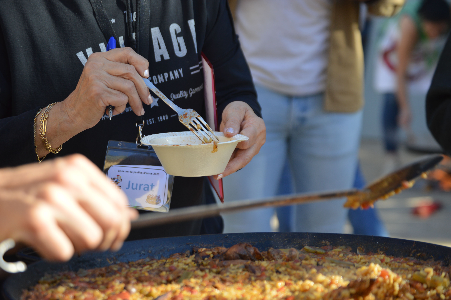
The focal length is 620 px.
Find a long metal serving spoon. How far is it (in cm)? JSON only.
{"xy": [289, 200], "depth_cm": 72.3}
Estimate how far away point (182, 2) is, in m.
1.040
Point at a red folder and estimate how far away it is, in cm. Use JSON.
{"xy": [212, 113], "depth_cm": 104.3}
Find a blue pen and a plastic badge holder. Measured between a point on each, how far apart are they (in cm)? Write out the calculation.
Blue pen: at (108, 48), depth ≈ 94.0 cm
Plastic badge holder: at (139, 175), depth ≈ 99.2 cm
Gap in the image plane ≈ 20.0 cm
Depth gap = 99.2 - 94.0 = 5.2 cm
Total distance = √(gap in the image plane² + depth gap²) = √(20.0² + 5.2²) = 20.7 cm
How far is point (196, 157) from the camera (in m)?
0.875
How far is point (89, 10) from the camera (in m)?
0.951
